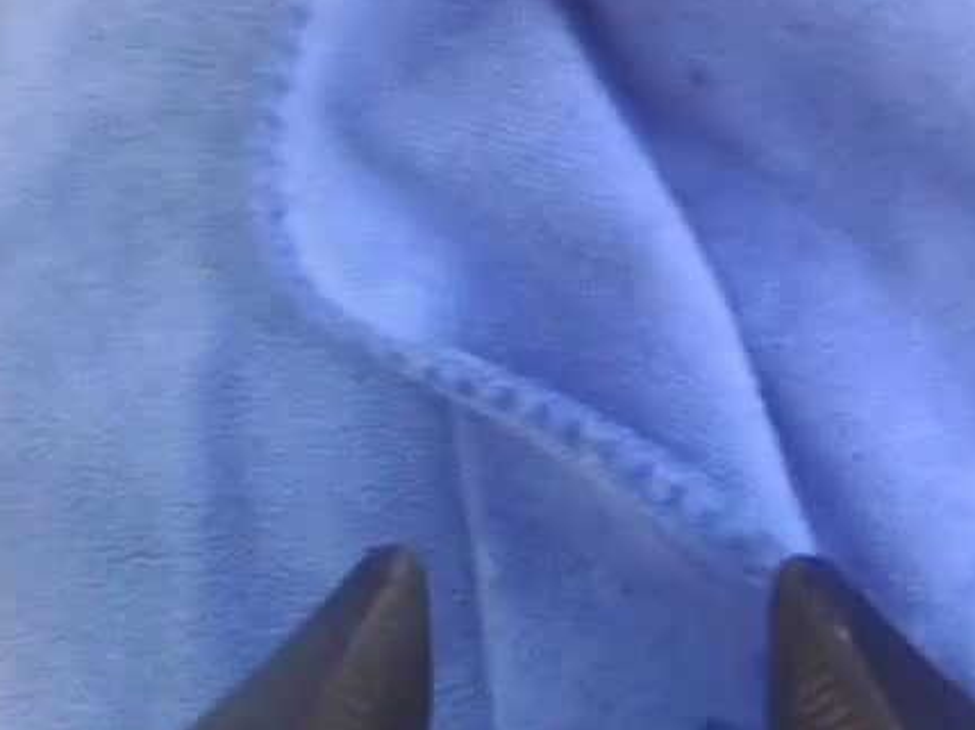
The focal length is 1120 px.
wrist-cam gripper alignment to the stitched hem near 553,421: left 0.4 centimeters / up 1.2 centimeters
gripper advance needed to reach the stitched hem near 553,421: 3.0 centimeters
